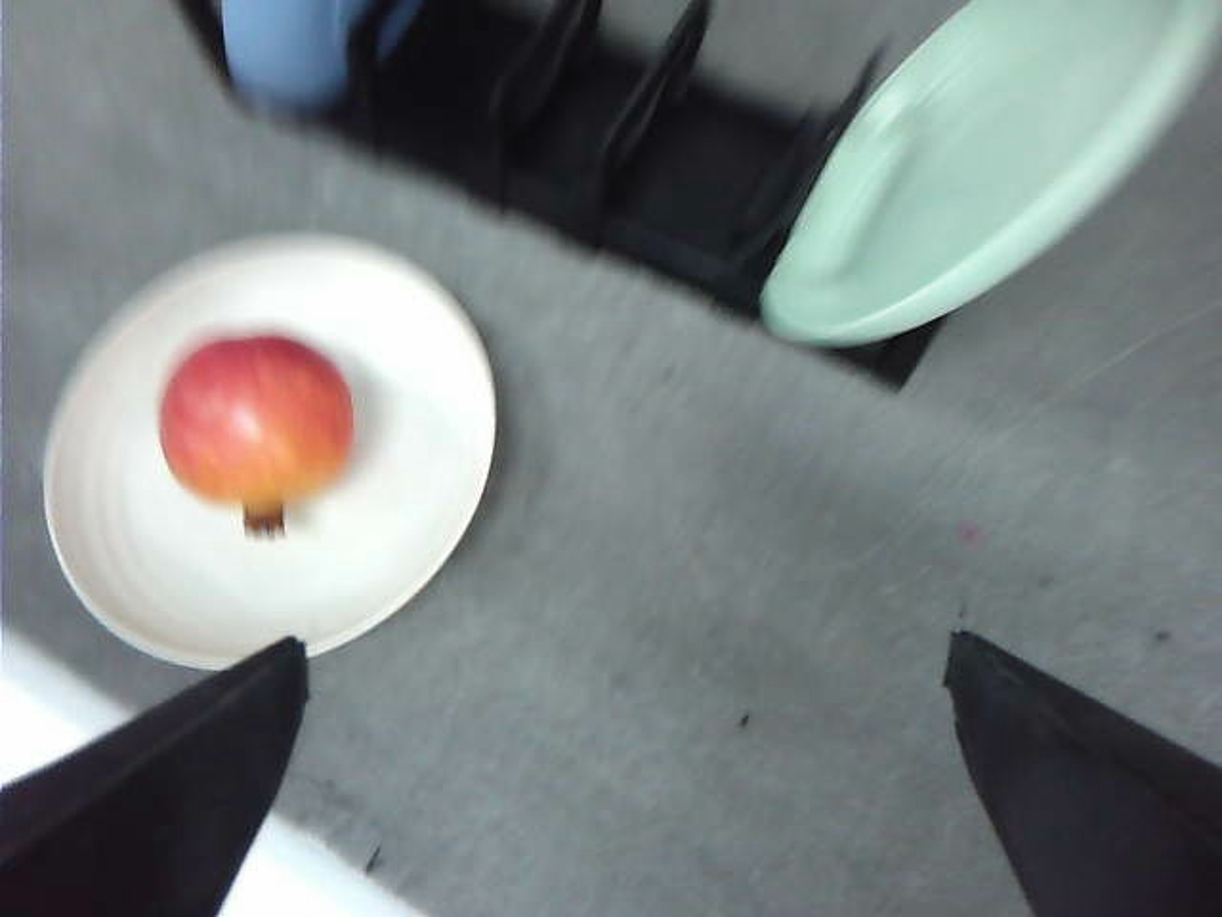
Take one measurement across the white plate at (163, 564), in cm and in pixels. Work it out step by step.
True size ≈ 20.0 cm
Opposite edges: (45, 479), (493, 418)
Size in pixels = √((493 − 45)² + (479 − 418)²) = 452 px
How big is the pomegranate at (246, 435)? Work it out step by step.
True size ≈ 7.4 cm
Opposite edges: (202, 496), (310, 350)
Size in pixels = √((310 − 202)² + (496 − 350)²) = 182 px
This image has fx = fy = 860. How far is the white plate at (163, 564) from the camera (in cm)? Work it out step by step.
Depth = focal length × true size ÷ size in pixels = 860 × 20.0 ÷ 452 = 38.1 cm
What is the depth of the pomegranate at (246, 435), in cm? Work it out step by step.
Depth = focal length × true size ÷ size in pixels = 860 × 7.4 ÷ 182 = 35.0 cm
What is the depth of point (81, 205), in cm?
46.9
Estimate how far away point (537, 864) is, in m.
0.351
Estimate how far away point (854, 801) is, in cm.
35.7
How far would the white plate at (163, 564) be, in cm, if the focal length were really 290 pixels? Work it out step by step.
Depth = focal length × true size ÷ size in pixels = 290 × 20.0 ÷ 452 = 12.8 cm
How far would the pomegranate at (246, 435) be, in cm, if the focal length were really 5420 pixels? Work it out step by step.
Depth = focal length × true size ÷ size in pixels = 5420 × 7.4 ÷ 182 = 220.4 cm
